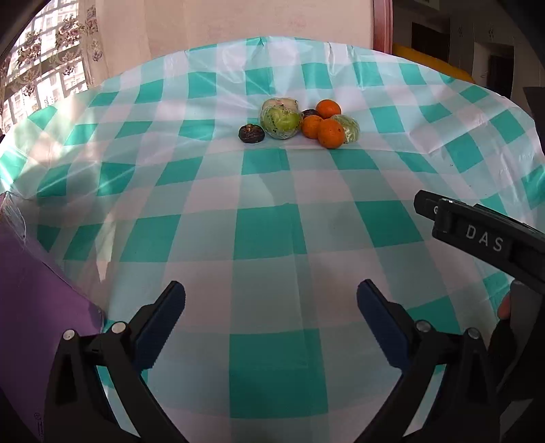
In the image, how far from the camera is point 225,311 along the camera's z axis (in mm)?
130

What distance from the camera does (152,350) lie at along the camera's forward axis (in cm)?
6.4

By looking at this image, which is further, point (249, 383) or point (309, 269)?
point (309, 269)

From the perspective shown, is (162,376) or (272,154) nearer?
(162,376)

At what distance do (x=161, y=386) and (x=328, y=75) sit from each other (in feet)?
1.608

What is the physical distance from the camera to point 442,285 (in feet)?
0.412

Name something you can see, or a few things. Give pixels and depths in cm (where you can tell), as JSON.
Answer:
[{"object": "checked tablecloth", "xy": [273, 239], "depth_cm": 17.0}, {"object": "dark round fruit", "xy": [251, 133], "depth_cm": 28.4}, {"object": "wrapped green fruit", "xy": [281, 123], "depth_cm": 26.3}, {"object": "purple sheet", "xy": [37, 307]}, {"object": "cut pale fruit", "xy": [279, 102]}]

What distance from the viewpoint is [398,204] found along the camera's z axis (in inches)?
7.58

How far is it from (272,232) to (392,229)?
0.110 meters

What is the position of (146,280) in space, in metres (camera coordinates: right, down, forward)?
(-0.103, 0.046, 0.146)

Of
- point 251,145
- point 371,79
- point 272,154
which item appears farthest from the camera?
point 371,79

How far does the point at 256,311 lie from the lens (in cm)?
13.0

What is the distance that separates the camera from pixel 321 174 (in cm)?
22.9

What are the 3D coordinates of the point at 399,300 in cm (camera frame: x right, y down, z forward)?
(9.2, 5.6, 12.5)

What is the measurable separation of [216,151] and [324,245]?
21.0cm

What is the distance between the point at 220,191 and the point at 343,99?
299 millimetres

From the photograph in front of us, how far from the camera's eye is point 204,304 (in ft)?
0.437

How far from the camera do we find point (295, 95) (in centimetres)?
33.7
